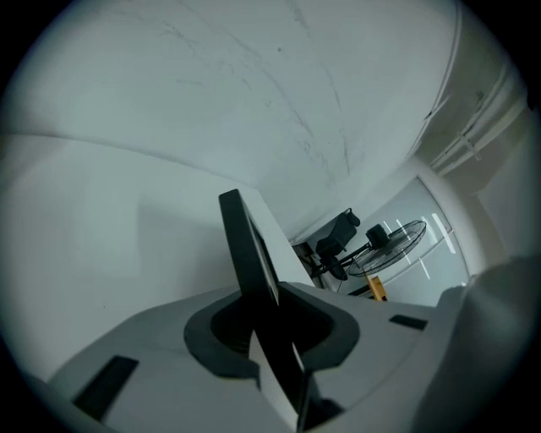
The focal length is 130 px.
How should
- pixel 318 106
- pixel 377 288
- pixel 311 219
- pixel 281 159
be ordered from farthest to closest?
pixel 377 288
pixel 311 219
pixel 281 159
pixel 318 106

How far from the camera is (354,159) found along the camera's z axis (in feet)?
1.692

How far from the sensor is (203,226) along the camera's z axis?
0.529ft

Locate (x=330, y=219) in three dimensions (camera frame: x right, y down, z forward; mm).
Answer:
(820, 36, 1659)

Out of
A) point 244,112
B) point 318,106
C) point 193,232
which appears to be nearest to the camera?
point 193,232

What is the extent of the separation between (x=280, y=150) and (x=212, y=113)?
175 millimetres

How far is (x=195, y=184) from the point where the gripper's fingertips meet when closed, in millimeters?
190

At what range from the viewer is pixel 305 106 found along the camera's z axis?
0.208 metres

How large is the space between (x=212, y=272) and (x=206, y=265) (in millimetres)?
10

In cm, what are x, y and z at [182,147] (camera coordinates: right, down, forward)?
(-14.4, -11.3, 16.9)

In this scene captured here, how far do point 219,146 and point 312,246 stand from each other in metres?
2.199

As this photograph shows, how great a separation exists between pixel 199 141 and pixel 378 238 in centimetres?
123.8

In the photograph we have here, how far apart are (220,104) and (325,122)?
253 mm

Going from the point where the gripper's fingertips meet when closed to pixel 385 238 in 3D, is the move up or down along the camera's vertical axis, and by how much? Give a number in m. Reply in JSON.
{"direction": "down", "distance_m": 0.118}

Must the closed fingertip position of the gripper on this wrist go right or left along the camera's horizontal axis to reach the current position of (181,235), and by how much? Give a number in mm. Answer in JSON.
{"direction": "left", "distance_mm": 112}

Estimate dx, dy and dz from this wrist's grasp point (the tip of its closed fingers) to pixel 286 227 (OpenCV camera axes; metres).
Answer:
(0.109, 0.025, 0.779)

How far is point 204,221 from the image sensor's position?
0.167 metres

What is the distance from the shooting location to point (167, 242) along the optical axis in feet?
0.379

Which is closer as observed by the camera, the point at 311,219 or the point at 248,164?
the point at 248,164

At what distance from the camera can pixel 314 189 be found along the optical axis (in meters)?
0.584

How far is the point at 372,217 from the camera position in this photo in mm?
1715

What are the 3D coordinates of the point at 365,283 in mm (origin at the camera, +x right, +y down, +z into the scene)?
(1413, 994, 1511)

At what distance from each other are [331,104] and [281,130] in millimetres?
145

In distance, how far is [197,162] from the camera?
0.209 m

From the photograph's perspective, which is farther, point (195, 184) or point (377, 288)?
point (377, 288)

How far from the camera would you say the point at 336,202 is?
1027 millimetres

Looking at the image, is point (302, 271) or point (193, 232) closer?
point (193, 232)
